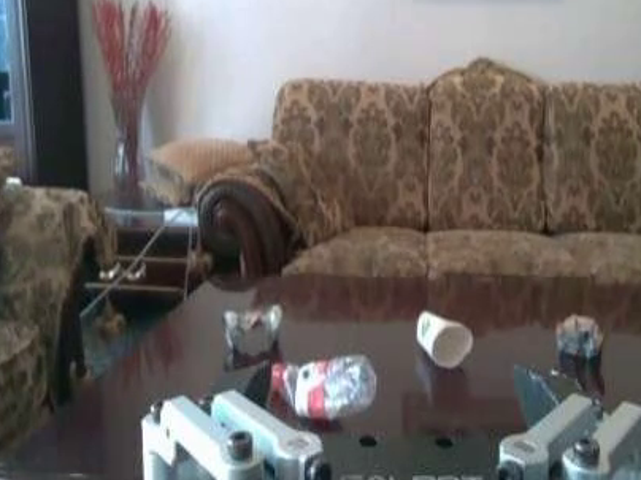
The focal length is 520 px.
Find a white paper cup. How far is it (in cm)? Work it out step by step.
Position in the image: (445, 339)
Edge pixels: (418, 332), (468, 352)
Apparent size = sqrt((468 - 418)^2 + (352 - 332)^2) = 54 px
Physical size ≈ 9.8 cm
Depth = focal length * physical size / apparent size = 520 * 9.8 / 54 = 94.4 cm
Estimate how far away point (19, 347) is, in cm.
121.4
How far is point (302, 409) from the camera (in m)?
0.789
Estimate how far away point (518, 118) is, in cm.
237.2
